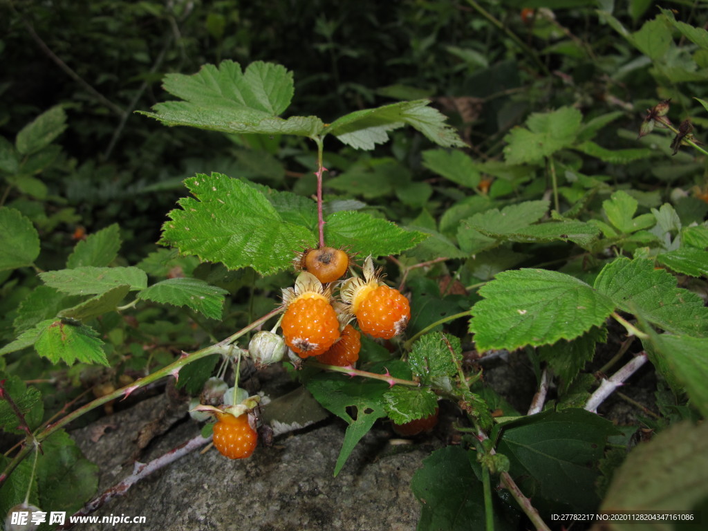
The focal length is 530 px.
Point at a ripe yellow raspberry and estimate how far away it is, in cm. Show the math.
Pixel: (308, 318)
Endpoints: (304, 272), (313, 355)
Size in pixels = √((313 − 304)² + (355 − 272)²) = 83 px
Physical size ≈ 1.6 cm
Depth = focal length × physical size ÷ size in pixels = 530 × 1.6 ÷ 83 = 10.2 cm
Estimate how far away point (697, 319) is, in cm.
9.7
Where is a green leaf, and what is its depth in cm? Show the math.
Pixel: (235, 100)
Endpoints: (140, 112), (321, 122)
Size in pixels = √((321 − 140)² + (122 − 112)²) = 181 px
Physical size ≈ 4.7 cm
Depth = focal length × physical size ÷ size in pixels = 530 × 4.7 ÷ 181 = 13.8 cm
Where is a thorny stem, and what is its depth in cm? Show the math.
Pixel: (140, 475)
Endpoints: (59, 527), (209, 437)
Size in pixels = √((209 − 59)² + (527 − 437)²) = 175 px
Physical size ≈ 4.1 cm
Depth = focal length × physical size ÷ size in pixels = 530 × 4.1 ÷ 175 = 12.4 cm
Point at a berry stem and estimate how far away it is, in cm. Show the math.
Pixel: (319, 189)
Endpoints: (319, 137), (321, 247)
Size in pixels = √((321 − 319)² + (247 − 137)²) = 110 px
Physical size ≈ 2.6 cm
Depth = focal length × physical size ÷ size in pixels = 530 × 2.6 ÷ 110 = 12.5 cm
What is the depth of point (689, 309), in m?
0.098
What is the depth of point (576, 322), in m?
0.091
